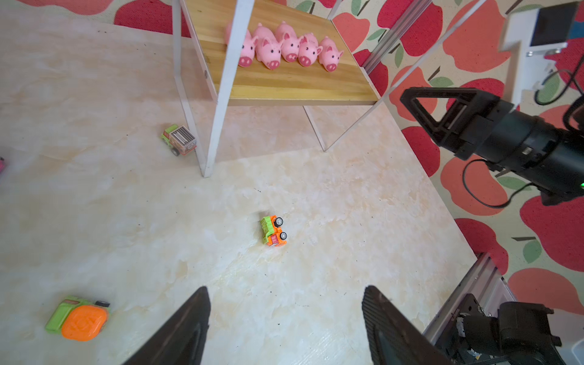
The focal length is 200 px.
Query: Please indicate whether the grey-backed truck at (179, 140) is to the left or right of the robot's gripper in the image.
[1] left
[2] right
Result: 1
Query: Look at the grey-backed truck at (179, 140): is the drum truck at (78, 317) to its left or its right in the photo?
[1] left
[2] right
Result: 1
Query: Taking the grey-backed truck at (179, 140) as the reference, is the drum truck at (78, 317) farther or closer from the camera's point of view?
[1] closer
[2] farther
Result: 1
Query: Going by the picture alone, is the drum truck at (78, 317) up or down from the grey-backed truck at (179, 140)? Pick one.
[1] down
[2] up
Result: 1
